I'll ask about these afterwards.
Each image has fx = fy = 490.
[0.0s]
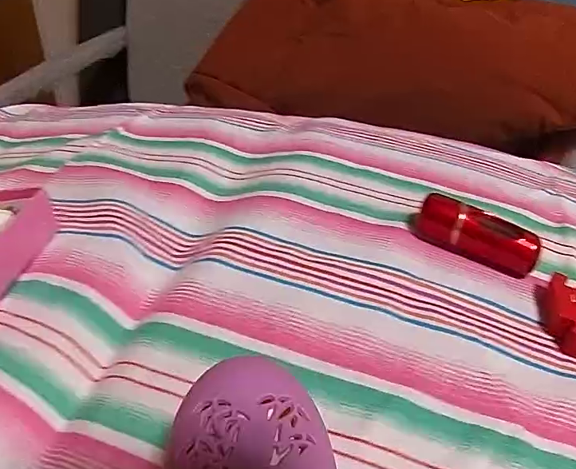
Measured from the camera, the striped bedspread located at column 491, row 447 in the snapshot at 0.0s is 7 inches away.
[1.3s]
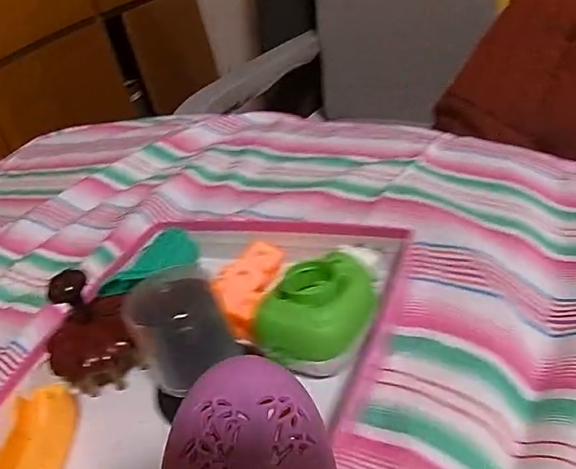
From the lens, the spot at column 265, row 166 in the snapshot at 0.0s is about 14 inches away.
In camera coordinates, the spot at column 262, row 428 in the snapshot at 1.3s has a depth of 4 inches.
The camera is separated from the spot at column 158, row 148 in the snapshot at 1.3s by 20 inches.
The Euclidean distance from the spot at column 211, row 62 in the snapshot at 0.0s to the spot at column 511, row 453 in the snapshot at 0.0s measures 20 inches.
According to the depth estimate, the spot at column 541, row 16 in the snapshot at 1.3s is 18 inches from the camera.
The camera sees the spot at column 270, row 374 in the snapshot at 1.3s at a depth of 4 inches.
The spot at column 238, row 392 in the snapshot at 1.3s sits 4 inches from the camera.
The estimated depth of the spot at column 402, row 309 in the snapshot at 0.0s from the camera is 9 inches.
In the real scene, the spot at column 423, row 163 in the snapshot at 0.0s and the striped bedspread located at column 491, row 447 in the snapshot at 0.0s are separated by 9 inches, point to point.
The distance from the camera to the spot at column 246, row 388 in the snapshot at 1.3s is 4 inches.
